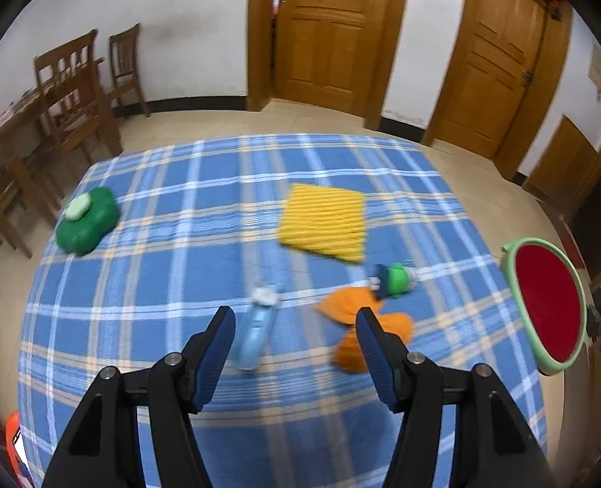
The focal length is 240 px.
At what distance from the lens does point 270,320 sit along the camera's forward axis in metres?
0.169

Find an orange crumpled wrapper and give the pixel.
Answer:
(340, 304)

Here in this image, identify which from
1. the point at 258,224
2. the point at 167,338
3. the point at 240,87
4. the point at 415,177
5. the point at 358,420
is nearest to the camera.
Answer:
the point at 358,420

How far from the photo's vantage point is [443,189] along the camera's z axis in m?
0.290

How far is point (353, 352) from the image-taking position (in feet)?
0.466

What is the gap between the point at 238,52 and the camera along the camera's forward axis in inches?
49.40

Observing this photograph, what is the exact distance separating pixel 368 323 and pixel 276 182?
20.5 cm

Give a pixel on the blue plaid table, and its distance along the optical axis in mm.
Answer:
[212,438], 115 mm

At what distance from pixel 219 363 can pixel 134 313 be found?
13.0 centimetres

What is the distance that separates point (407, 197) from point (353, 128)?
1.518 m

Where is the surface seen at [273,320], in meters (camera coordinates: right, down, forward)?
(-0.020, 0.056, 0.172)

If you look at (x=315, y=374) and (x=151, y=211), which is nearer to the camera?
(x=315, y=374)

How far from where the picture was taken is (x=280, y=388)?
14.3 cm

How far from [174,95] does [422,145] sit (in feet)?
6.599

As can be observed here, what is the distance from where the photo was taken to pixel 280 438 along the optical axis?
0.121 metres

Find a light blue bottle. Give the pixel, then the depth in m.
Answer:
(255, 330), 0.160 m

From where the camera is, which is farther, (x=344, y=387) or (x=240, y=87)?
(x=240, y=87)

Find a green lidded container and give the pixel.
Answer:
(87, 220)

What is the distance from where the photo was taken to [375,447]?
116 millimetres

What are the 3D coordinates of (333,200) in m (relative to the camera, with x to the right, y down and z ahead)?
(0.032, -0.042, 0.231)

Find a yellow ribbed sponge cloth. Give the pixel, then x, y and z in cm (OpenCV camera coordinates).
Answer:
[324, 221], at (2.1, -2.0, 21.5)

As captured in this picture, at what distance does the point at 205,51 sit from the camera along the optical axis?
4.089ft
